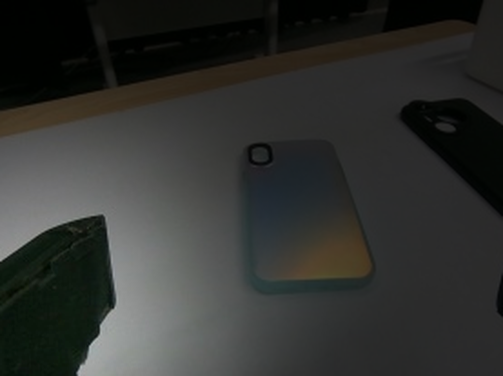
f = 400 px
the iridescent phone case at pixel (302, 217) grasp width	7.7 cm
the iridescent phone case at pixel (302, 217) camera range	26.5 cm
